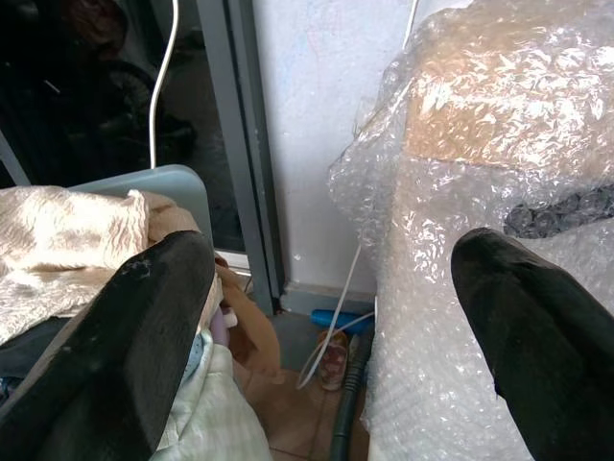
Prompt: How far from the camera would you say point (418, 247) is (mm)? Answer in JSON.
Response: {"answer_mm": 209}

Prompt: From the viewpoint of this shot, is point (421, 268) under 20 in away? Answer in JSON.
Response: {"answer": true}

